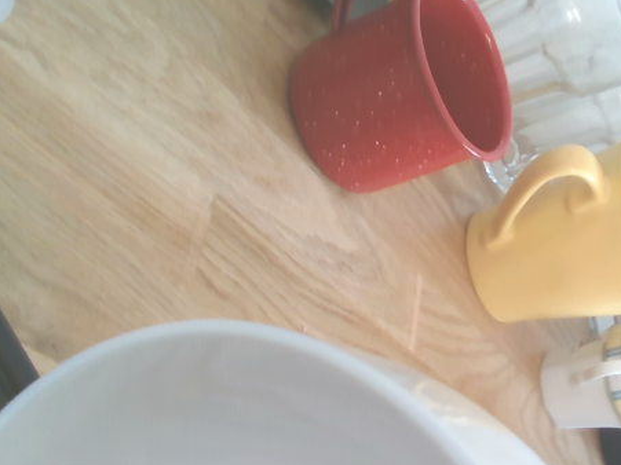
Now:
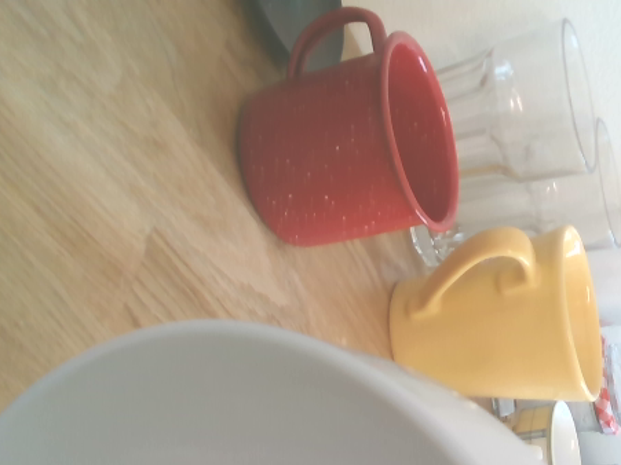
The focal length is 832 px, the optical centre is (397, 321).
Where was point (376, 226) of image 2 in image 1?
[429, 164]
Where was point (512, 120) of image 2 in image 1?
[570, 33]
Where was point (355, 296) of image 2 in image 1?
[428, 233]
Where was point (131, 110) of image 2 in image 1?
[182, 88]
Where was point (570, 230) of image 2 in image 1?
out of view
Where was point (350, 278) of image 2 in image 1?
[421, 216]
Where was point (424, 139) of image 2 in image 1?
[473, 69]
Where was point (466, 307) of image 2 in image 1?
[538, 231]
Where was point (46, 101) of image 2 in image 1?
[100, 93]
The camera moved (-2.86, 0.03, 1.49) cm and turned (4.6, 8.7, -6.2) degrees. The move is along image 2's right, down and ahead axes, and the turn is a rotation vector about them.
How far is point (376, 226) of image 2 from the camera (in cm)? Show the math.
Same point in image 1: (429, 164)
Lens distortion: small
Without the rotation = (429, 164) rotated by (-4.6, -8.7, 6.2) degrees = (316, 229)
Disparity in x = 316 - 376 = -60 px
Pixels from centre = 316 - 397 = -81 px
Depth = (focal length * move right - pixels from centre * move ahead) / disparity = (832 * (-2.86) - (-81) * 1.49) / (-60) = (-2379.52 - (-120.69)) / (-60) = -2258.83 / (-60) = 37.6 cm
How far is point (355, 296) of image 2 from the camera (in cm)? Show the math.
Same point in image 1: (428, 233)
Lens distortion: small
Without the rotation = (428, 233) rotated by (-4.6, -8.7, 6.2) degrees = (307, 297)
Disparity in x = 307 - 355 = -48 px
Pixels from centre = 307 - 397 = -90 px
Depth = (focal length * move right - pixels from centre * move ahead) / disparity = (832 * (-2.86) - (-90) * 1.49) / (-48) = (-2379.52 - (-134.1)) / (-48) = -2245.42 / (-48) = 46.8 cm
